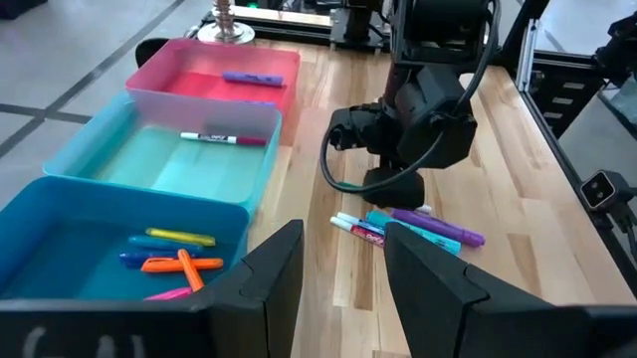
1. To focus on the red marker @ (244, 140) instead of the orange marker @ (193, 276), should a photographer set the lens farther or nearer?
farther
2. Is the claim 'the red marker @ (244, 140) is nearer the camera than the orange marker @ (193, 276)' false?
yes
